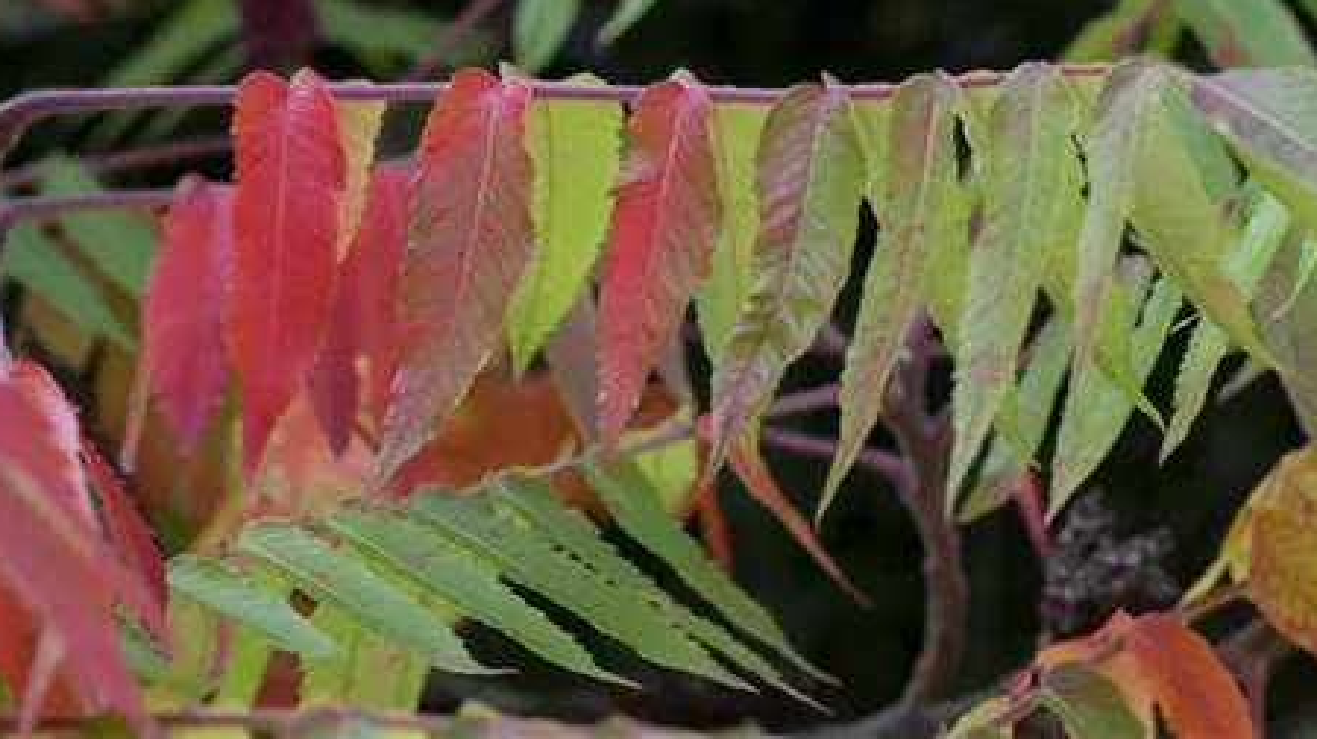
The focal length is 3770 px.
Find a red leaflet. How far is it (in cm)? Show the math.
Position in the image: (459, 256)
Opposite edges: (376, 488), (497, 80)
Size in the image = √((497 - 376)² + (488 - 80)²) = 426 px
True size ≈ 9.6 cm
Distance from the camera = focal length · true size / size in the image = 3770 · 9.6 / 426 = 85.0 cm
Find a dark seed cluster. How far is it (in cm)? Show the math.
Position in the image: (1104, 570)
Opposite edges: (1042, 614), (1165, 529)
Size in the image = √((1165 - 1042)² + (614 - 529)²) = 150 px
True size ≈ 4.2 cm
Distance from the camera = focal length · true size / size in the image = 3770 · 4.2 / 150 = 105.6 cm
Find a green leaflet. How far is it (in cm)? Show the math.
Position in the image: (1007, 250)
Opposite edges: (954, 502), (1048, 68)
Size in the image = √((1048 - 954)² + (502 - 68)²) = 444 px
True size ≈ 9.7 cm
Distance from the camera = focal length · true size / size in the image = 3770 · 9.7 / 444 = 82.4 cm
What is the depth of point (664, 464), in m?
1.079
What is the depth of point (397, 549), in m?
0.881
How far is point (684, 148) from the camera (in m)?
0.875
